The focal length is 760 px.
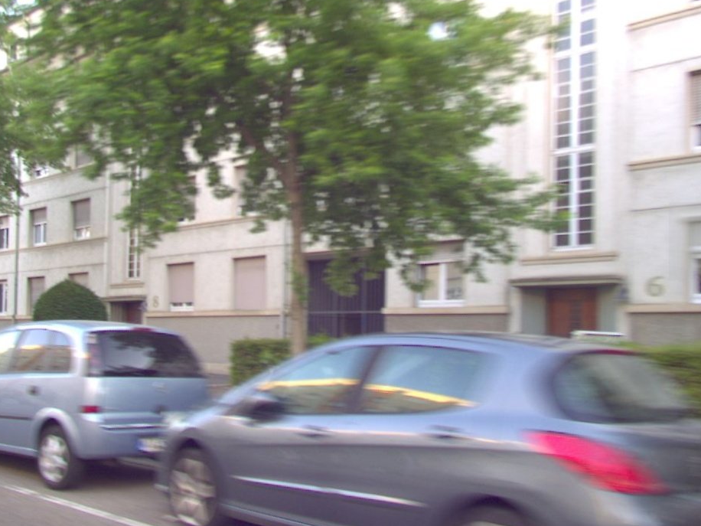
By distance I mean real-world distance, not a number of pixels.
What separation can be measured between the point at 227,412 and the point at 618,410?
2702mm

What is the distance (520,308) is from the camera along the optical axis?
18.5 meters

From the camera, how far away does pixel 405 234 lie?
12.3 meters

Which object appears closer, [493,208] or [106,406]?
[106,406]

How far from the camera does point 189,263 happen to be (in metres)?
26.4

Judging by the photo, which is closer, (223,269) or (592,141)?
(592,141)

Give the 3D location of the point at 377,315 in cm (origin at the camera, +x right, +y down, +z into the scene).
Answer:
(75, 146, 2187)

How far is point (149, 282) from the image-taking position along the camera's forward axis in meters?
27.8

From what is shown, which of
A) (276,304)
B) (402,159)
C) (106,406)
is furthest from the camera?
(276,304)

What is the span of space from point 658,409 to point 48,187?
3287 centimetres

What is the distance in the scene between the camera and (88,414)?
6.71 m

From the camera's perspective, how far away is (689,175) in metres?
16.4

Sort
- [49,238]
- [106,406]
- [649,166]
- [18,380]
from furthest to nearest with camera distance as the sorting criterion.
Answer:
[49,238] > [649,166] > [18,380] > [106,406]

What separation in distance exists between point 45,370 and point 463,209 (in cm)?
776

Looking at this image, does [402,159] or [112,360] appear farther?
[402,159]

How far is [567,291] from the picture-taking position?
60.4 ft

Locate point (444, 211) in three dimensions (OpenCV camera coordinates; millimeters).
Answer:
(1371, -735, 11590)

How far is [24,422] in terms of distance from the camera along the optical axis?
23.9ft

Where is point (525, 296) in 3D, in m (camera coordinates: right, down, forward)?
(4.14, 0.80, 18.60)

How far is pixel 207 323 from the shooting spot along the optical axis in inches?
1005

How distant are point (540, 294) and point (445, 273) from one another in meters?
2.63

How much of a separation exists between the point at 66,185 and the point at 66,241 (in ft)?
7.62

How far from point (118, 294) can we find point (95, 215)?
3.57m
